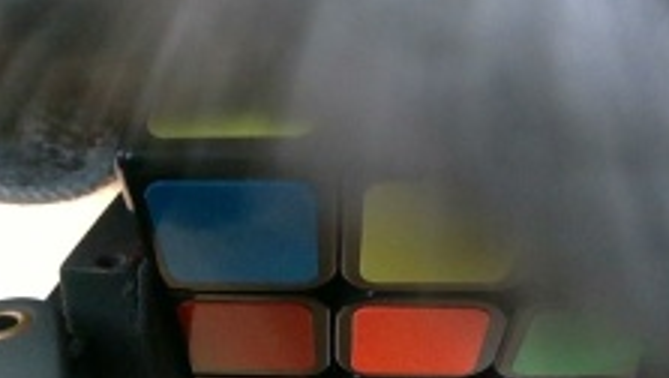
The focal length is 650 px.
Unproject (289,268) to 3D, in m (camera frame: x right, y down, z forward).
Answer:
(-0.006, 0.010, 0.081)

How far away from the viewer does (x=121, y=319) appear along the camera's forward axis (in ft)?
0.256

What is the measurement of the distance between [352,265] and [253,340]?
21mm

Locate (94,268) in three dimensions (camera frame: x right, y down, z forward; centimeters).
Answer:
(-2.9, 1.0, 7.8)

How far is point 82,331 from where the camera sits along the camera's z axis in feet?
0.260

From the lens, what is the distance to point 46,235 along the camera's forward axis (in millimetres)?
182

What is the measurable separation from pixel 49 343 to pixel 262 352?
0.030 m

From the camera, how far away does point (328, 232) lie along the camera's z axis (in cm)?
7.7

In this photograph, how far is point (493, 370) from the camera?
0.314 feet

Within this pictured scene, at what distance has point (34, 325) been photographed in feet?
0.246

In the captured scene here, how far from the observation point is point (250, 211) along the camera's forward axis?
2.95 inches

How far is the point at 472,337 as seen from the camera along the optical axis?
0.295ft

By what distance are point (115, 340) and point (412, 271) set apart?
0.037 meters

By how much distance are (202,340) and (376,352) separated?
0.080 ft

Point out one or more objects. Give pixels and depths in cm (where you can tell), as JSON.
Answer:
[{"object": "colour cube", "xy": [355, 292], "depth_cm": 8.4}, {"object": "grey fluffy cloth", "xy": [535, 10]}]
